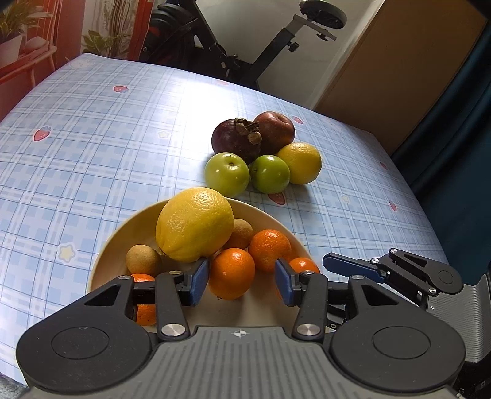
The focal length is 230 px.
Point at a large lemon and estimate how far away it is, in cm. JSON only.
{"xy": [195, 224], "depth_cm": 15.3}
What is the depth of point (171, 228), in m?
0.15
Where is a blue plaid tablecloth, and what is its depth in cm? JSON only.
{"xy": [91, 138], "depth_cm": 22.8}
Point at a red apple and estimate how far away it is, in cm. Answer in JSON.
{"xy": [276, 129], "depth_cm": 28.4}
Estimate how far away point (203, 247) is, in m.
0.16
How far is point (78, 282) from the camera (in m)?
0.14
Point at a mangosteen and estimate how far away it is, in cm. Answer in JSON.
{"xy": [236, 141], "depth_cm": 24.7}
